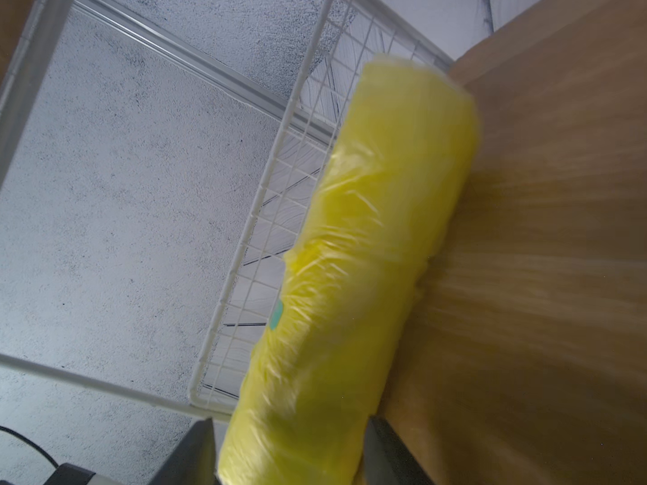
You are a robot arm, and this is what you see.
Please state the horizontal and vertical adjustment that aligns the gripper's axis with the yellow roll located at (371, 247). (Unit: inches) Round it.
right by 1 inch, then up by 2 inches
How much more must the gripper move forward for its fingers to be level with the yellow roll located at (371, 247), in inches? Round it.
roughly 1 inch
